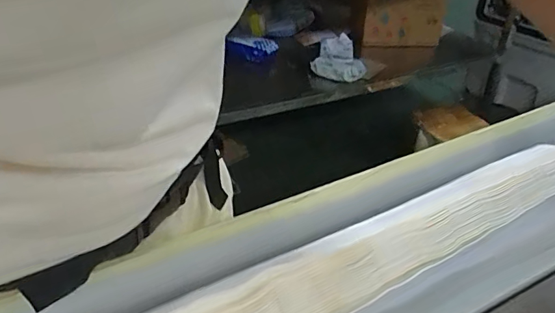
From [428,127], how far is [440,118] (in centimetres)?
5.7

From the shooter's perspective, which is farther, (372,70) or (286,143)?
(286,143)

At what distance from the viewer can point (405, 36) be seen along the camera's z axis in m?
1.899

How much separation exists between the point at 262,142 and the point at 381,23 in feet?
2.485

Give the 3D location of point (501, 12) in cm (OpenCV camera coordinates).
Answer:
(97.1, -62.5, 197.1)

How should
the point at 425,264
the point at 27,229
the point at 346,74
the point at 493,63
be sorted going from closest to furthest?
the point at 27,229 → the point at 425,264 → the point at 346,74 → the point at 493,63

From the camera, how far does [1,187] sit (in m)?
0.270

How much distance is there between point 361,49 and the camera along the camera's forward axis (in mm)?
1903

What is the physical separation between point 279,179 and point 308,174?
0.448ft

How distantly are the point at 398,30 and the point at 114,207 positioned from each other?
1.778 m

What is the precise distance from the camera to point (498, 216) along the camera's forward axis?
0.402 metres

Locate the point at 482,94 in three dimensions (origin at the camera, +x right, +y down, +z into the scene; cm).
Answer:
(98.4, -29.9, 218.7)

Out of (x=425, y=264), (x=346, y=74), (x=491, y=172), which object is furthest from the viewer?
(x=346, y=74)

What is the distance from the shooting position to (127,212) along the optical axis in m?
0.335

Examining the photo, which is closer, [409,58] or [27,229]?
[27,229]

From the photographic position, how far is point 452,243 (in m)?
0.400

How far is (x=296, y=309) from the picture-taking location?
0.317 metres

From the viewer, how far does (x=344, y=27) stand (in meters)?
1.971

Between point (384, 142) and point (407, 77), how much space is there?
0.952 feet

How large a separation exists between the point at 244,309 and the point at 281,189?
1793mm

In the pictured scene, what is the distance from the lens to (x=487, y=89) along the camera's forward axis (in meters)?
2.157

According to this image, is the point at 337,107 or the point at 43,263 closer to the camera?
the point at 43,263

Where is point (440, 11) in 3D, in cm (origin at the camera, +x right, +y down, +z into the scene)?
(67.6, -59.8, 188.0)
